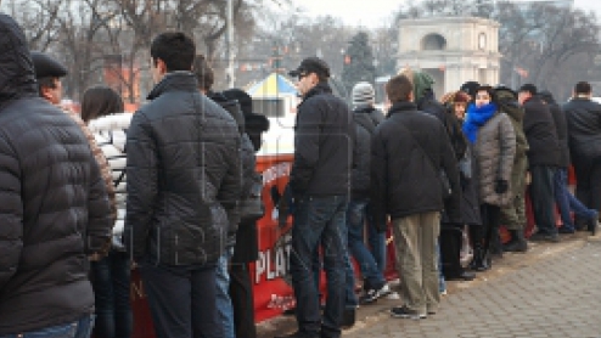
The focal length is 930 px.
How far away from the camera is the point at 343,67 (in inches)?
1271

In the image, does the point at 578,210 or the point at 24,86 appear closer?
the point at 24,86

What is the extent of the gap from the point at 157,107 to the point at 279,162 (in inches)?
121

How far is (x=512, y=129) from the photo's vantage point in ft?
33.0

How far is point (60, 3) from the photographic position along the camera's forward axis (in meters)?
28.6

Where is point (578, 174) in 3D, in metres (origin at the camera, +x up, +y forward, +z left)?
(-0.08, 13.39, -3.96)

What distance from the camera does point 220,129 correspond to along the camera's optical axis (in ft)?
15.1

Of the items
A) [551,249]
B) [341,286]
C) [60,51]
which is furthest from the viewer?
[60,51]

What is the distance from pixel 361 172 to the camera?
7.72 metres

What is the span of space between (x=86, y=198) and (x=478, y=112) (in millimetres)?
7300

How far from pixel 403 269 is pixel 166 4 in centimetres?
1995

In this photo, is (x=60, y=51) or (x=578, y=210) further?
(x=60, y=51)

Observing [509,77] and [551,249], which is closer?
[551,249]

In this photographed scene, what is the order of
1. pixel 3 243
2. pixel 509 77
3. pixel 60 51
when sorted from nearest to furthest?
pixel 3 243, pixel 60 51, pixel 509 77

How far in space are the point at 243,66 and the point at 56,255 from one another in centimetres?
895

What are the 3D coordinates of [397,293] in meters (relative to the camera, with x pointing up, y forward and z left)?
(-1.17, 8.77, -0.91)

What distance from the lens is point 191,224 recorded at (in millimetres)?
4452

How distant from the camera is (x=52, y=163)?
313 centimetres

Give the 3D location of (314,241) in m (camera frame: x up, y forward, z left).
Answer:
(-0.52, 6.66, -0.10)

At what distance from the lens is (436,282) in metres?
7.90

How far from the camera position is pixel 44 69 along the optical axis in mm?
4591

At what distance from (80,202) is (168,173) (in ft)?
3.76

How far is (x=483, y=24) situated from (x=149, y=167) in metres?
46.2
